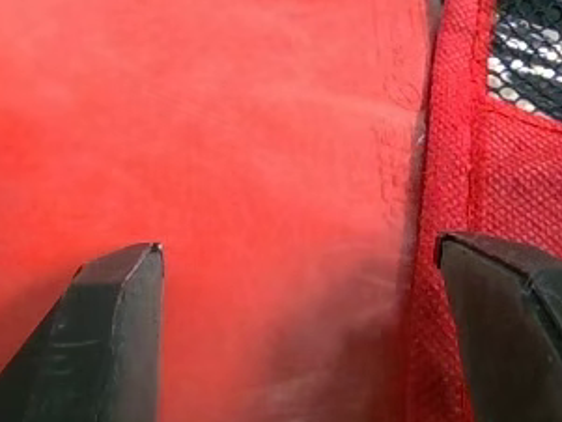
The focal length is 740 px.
Query: For this photo, is the spot at pixel (322, 281) or the spot at pixel (486, 269) closer to the camera?
Result: the spot at pixel (486, 269)
Query: depth from camera for the spot at pixel (224, 217)
Roughly is fine.
Result: 12 cm
Query: Tell me how far into the scene the spot at pixel (221, 142) sits, measured from the camera. Roughly is fine.
Result: 13 cm
Query: How far away from the viewer does the spot at pixel (299, 379) sit? Roughly is fine.
Result: 11 cm
Query: Give me the depth of the spot at pixel (469, 419). Roughly is fine.
Result: 11 cm
Query: Camera-to-spot at pixel (370, 98) range? Roughly is fine.
Result: 14 cm
